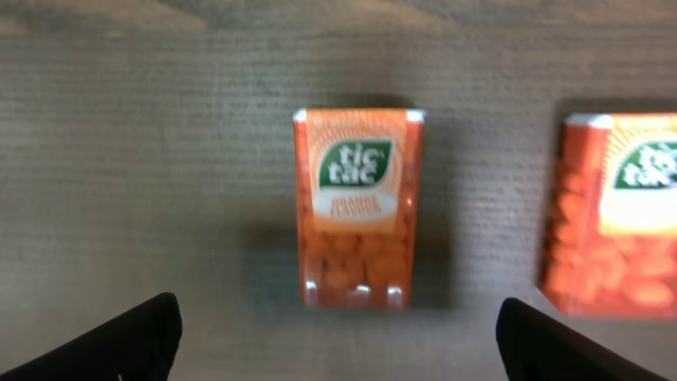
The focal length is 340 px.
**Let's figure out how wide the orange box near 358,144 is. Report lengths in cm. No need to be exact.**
around 4 centimeters

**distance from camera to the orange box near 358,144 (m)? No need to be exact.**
around 0.10 meters

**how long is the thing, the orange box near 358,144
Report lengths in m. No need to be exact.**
around 0.06 meters

